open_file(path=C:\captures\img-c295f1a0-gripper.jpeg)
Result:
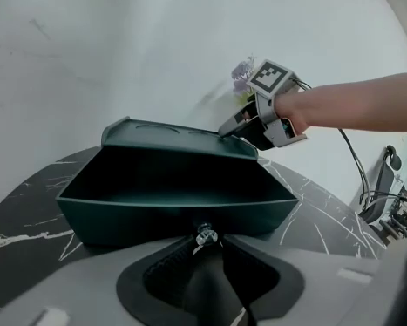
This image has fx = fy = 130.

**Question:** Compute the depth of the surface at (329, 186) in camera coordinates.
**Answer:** Approx. 403 millimetres

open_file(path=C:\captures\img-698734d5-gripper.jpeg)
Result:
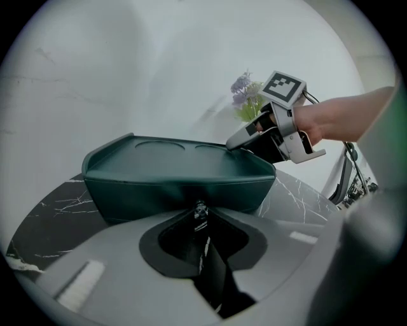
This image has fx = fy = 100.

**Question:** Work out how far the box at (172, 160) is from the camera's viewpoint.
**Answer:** Approx. 129 millimetres

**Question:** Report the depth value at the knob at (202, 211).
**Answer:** Approx. 104 millimetres

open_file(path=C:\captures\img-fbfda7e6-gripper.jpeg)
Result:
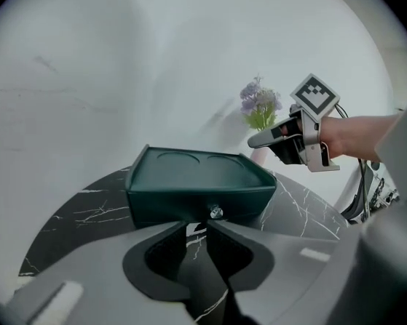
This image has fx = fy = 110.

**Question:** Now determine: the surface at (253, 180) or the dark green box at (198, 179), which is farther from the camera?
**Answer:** The surface at (253, 180)

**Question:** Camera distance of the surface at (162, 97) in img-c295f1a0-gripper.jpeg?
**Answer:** Approx. 462 millimetres

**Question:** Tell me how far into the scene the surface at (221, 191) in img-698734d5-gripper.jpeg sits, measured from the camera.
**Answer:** Approx. 104 millimetres

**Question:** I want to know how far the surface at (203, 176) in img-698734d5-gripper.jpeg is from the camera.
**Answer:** Approx. 98 millimetres

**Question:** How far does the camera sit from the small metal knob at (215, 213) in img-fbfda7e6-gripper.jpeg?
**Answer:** Approx. 150 millimetres

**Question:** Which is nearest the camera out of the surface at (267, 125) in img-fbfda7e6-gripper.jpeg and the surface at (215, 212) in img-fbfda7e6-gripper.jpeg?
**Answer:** The surface at (215, 212) in img-fbfda7e6-gripper.jpeg

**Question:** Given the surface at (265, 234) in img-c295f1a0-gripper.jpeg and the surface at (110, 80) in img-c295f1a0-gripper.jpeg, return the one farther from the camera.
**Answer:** The surface at (110, 80) in img-c295f1a0-gripper.jpeg

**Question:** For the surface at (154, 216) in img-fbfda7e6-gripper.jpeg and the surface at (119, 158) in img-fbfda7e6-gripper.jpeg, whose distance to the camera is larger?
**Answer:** The surface at (119, 158) in img-fbfda7e6-gripper.jpeg

